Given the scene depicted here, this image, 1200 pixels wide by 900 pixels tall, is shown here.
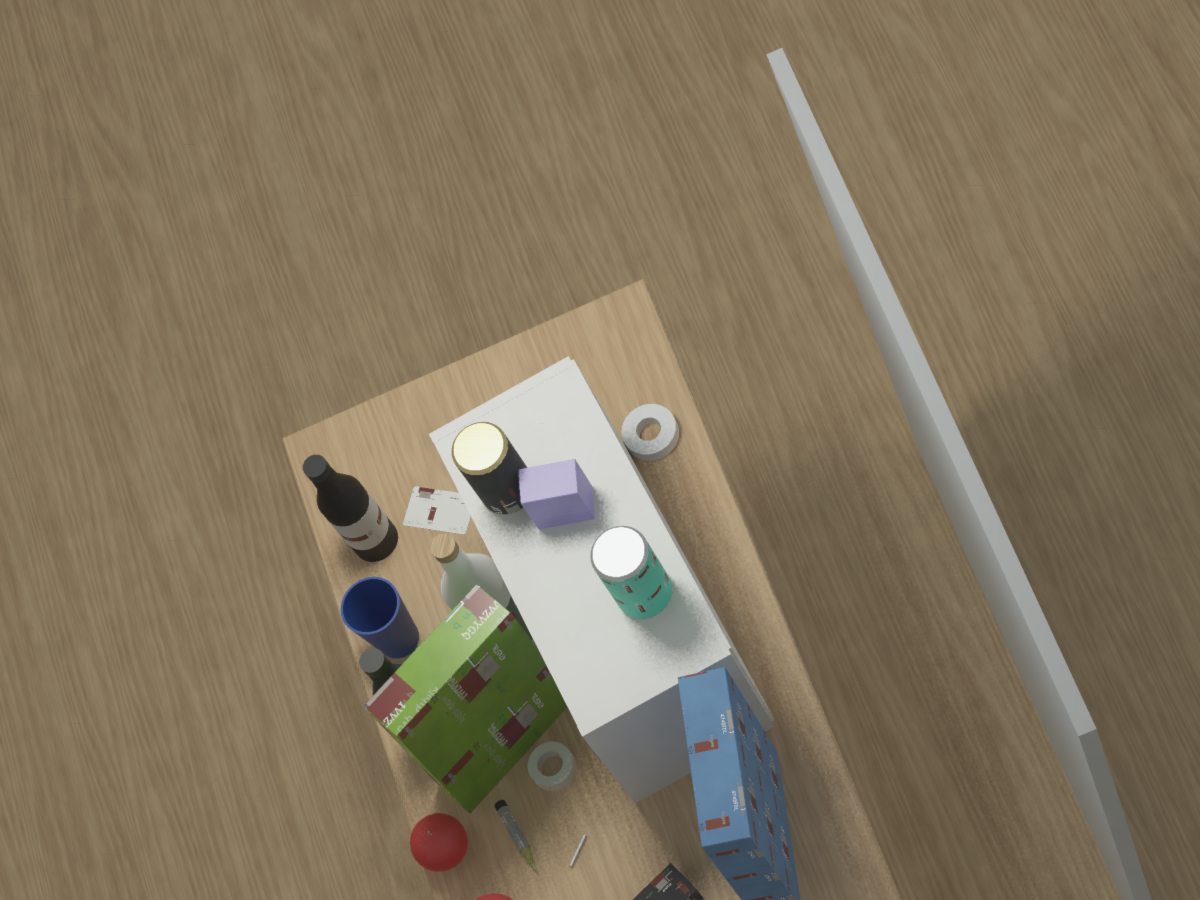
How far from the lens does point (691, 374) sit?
4.698m

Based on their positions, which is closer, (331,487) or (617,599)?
(617,599)

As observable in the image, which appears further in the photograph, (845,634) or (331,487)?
(845,634)

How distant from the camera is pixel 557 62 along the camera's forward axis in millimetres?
5006

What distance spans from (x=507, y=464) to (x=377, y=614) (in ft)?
1.324

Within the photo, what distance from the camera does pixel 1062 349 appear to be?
4.554 meters

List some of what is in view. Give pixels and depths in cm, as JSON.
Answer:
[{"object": "can", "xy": [631, 572], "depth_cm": 327.6}, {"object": "bottle", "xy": [351, 511], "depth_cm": 365.4}]

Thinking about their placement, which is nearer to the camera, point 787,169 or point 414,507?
point 414,507

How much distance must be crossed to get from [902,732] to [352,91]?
1514mm

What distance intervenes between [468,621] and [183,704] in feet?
4.599

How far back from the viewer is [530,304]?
482.5 centimetres

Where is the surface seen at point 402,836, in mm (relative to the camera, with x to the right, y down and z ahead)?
(-296, 578, 4497)

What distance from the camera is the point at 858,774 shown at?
14.291ft

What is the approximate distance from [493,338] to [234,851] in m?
0.913

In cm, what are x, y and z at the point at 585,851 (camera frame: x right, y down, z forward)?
(-1.7, 47.4, 354.7)

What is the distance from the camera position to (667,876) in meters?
3.471

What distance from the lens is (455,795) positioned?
11.634 feet

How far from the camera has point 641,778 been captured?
3505 mm
